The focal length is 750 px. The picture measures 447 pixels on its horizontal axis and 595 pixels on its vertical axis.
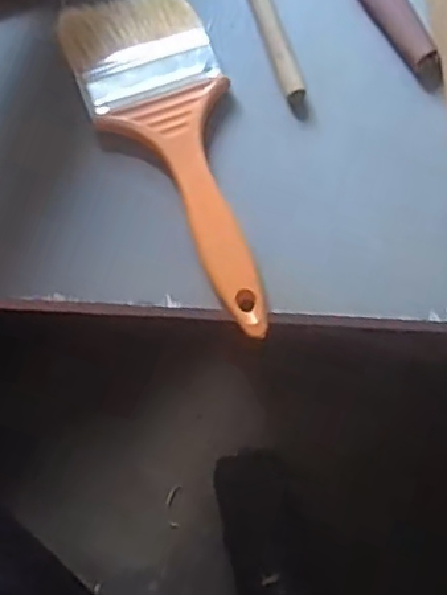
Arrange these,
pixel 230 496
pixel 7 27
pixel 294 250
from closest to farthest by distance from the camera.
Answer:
1. pixel 294 250
2. pixel 7 27
3. pixel 230 496

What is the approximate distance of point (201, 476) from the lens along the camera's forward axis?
56.6 centimetres

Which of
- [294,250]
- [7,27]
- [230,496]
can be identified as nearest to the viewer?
[294,250]

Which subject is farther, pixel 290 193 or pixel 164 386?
pixel 164 386

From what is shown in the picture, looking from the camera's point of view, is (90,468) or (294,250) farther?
(90,468)

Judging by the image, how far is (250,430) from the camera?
1.889ft

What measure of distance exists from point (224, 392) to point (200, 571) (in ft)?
0.41

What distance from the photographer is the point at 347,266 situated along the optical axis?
1.138ft

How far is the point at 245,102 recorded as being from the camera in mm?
368

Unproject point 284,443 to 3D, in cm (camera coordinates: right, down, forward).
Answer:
(4.7, 11.0, 57.5)

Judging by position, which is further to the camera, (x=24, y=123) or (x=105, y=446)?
(x=105, y=446)

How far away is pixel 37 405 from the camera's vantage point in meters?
0.54

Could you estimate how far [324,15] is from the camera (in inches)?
15.10

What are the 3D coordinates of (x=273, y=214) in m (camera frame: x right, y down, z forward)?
(0.024, -0.039, 0.353)

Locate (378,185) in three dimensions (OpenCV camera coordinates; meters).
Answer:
(0.076, -0.055, 0.358)

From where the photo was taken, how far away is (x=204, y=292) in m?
0.34

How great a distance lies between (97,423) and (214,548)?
0.12 m

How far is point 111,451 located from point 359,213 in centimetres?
29.4

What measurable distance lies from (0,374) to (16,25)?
245 millimetres

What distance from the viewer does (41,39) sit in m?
0.38

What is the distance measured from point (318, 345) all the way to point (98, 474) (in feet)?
0.61

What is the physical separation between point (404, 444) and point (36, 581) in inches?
10.70

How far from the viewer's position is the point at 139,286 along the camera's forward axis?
34.5 cm
